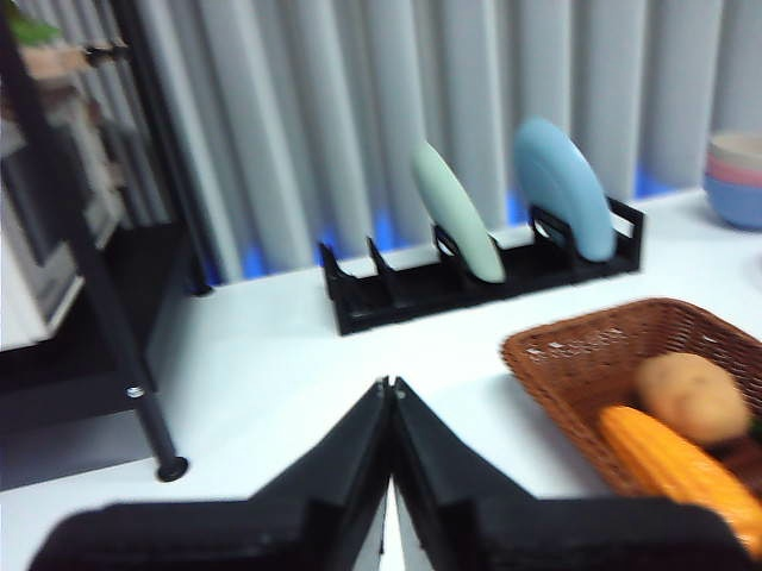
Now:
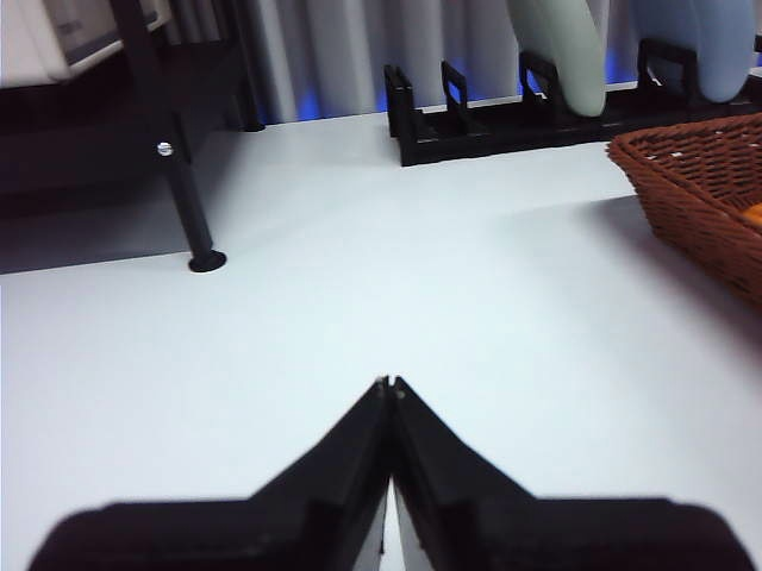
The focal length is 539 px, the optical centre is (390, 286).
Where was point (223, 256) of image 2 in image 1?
[185, 461]
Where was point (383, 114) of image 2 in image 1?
[321, 273]
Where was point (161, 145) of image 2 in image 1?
[131, 390]
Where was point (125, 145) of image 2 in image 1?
[100, 392]
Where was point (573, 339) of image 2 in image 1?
hidden
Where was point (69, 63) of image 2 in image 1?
[46, 322]
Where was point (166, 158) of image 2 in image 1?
[136, 399]
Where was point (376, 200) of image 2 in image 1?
[318, 378]
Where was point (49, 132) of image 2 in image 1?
[33, 391]
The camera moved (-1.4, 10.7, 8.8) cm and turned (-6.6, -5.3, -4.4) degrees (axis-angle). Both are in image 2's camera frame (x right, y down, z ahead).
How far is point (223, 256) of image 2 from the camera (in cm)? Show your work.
Match in image 1: (185, 461)
Lens distortion: small
Without the rotation = (185, 461) rotated by (6.6, 5.3, 4.4) degrees = (235, 377)
Disparity in y = 377 − 256 = 121 px
Pixels from centre = 377 − 286 = 91 px
Depth = (focal length × move down − pixels from centre × move ahead) ÷ disparity = (539 × 10.7 − 91 × 8.8) ÷ 121 = (5767.3 − 800.8) ÷ 121 = 4966.5 ÷ 121 = 41.0 cm
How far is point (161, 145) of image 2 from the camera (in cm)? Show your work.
Match in image 1: (131, 390)
Lens distortion: small
Without the rotation = (131, 390) rotated by (6.6, 5.3, 4.4) degrees = (188, 307)
Disparity in y = 307 − 145 = 162 px
Pixels from centre = 307 − 286 = 21 px
Depth = (focal length × move down − pixels from centre × move ahead) ÷ disparity = (539 × 10.7 − 21 × 8.8) ÷ 162 = (5767.3 − 184.8) ÷ 162 = 5582.5 ÷ 162 = 34.5 cm
